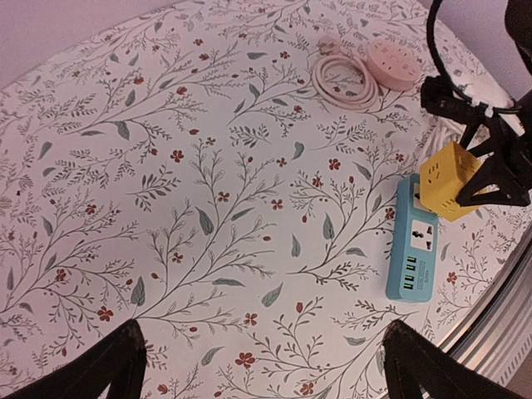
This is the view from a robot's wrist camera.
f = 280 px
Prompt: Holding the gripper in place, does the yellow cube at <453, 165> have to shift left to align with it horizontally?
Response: Yep

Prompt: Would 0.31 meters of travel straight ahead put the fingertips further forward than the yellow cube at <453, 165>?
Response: Yep

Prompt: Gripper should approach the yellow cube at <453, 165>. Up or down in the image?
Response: Up

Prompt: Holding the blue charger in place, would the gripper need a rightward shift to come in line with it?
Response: Yep

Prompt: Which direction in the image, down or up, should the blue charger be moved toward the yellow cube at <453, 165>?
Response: Up

